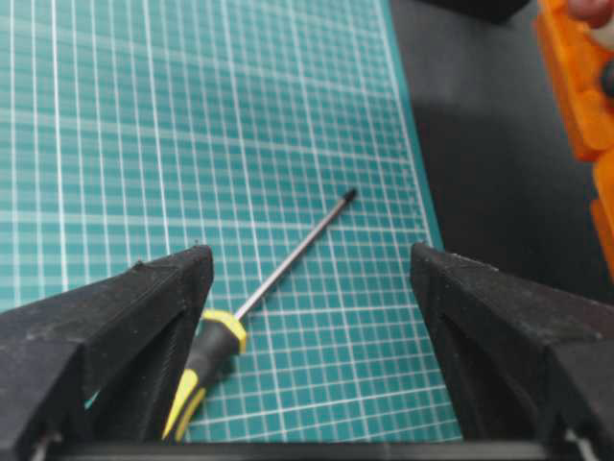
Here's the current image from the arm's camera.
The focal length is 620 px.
Report the depth value at pixel (x=465, y=80). No need to be exact. Approx. 47 centimetres
Compare pixel (x=376, y=419) with pixel (x=109, y=349): which one is closer to the camera? Pixel (x=109, y=349)
closest to cam between pixel (x=348, y=106) and pixel (x=557, y=353)? Pixel (x=557, y=353)
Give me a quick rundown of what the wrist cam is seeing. A screwdriver with a yellow and black handle lies diagonally on a teal surface marked with a light grid. Two dark gripper fingers come in from the lower left and lower right. There's a dark area on the right, with some blurry orange objects at the upper right edge.
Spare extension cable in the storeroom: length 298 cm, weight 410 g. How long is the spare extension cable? The spare extension cable is 298 cm long.
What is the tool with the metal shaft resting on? It's resting on the teal gridded mat.
Which is nearer to the camera, would you say: pixel (x=421, y=225) or the screwdriver at (x=220, y=336)? The screwdriver at (x=220, y=336)
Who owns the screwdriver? Can't tell who owns it from a photo.
